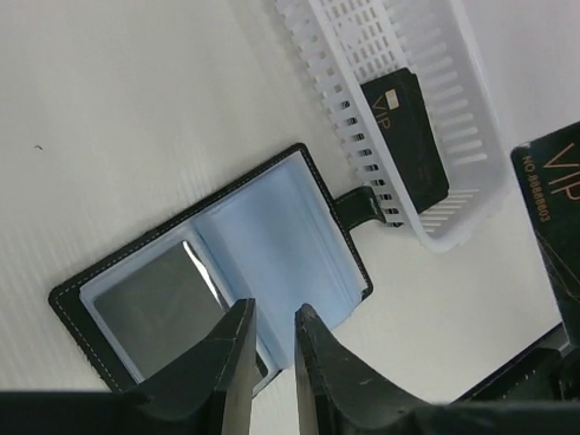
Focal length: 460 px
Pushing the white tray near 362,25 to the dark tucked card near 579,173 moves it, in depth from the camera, closer
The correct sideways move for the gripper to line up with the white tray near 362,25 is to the right.
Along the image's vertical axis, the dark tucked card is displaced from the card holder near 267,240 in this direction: up.
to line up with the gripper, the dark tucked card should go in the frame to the left.
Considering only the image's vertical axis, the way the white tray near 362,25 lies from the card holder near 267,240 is up.
